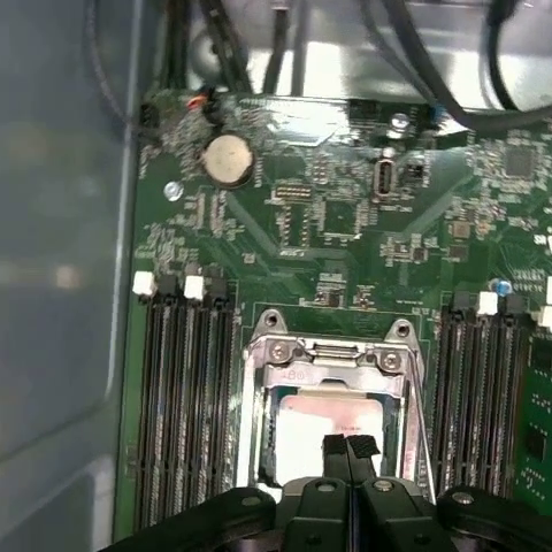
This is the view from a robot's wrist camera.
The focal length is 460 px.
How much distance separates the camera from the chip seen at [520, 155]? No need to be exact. 19 centimetres
